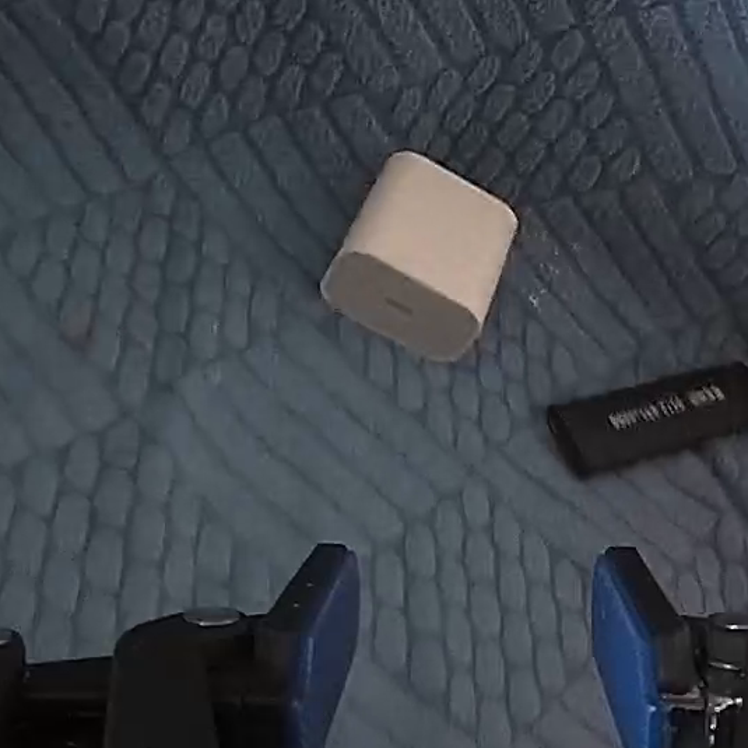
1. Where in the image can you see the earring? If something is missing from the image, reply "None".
None
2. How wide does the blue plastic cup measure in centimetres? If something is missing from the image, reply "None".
None
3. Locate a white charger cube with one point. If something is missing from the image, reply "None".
<421, 257>
